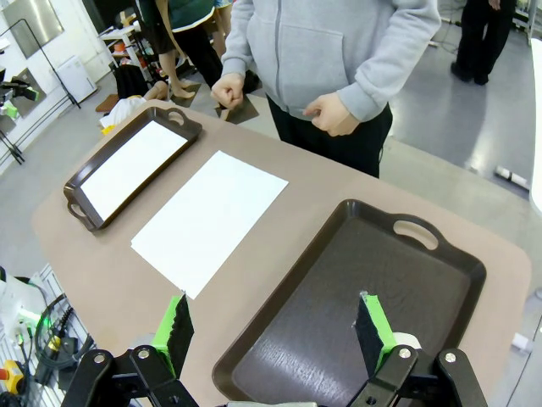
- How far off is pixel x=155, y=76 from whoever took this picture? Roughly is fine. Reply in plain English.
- That's 106 inches.
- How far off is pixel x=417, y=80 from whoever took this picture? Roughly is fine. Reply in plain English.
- That's 86 inches.
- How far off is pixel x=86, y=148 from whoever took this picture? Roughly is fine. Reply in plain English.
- That's 100 inches.
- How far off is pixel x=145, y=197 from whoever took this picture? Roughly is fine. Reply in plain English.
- That's 27 inches.
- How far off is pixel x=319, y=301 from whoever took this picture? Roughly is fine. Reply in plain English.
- That's 18 inches.
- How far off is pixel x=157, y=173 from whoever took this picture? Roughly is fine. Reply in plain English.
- That's 28 inches.
